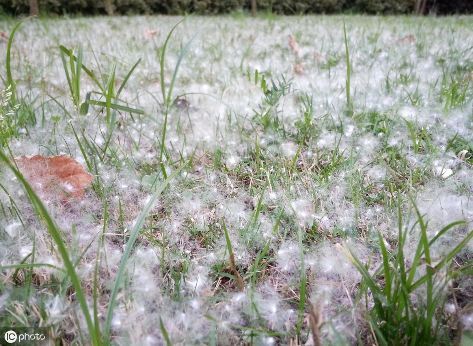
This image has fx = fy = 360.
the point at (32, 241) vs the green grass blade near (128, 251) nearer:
the green grass blade near (128, 251)
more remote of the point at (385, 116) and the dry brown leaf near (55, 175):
the point at (385, 116)
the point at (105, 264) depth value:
29.2 cm
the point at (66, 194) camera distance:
34.5 cm
